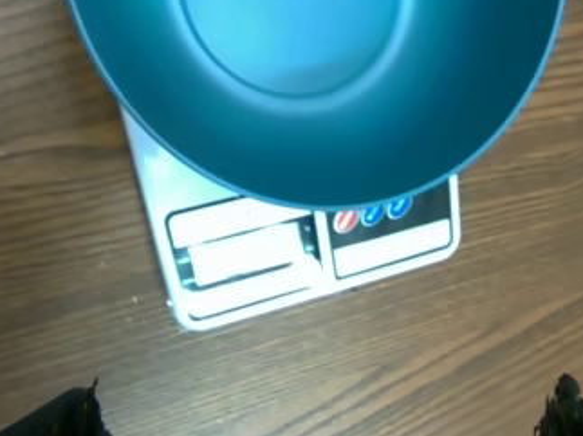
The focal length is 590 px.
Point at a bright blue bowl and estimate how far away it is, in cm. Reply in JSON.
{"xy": [318, 24], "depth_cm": 25.0}
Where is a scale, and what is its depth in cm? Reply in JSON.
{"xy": [257, 256], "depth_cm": 27.8}
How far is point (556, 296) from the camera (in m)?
0.362
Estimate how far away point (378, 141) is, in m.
0.239
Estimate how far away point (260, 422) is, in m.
0.313
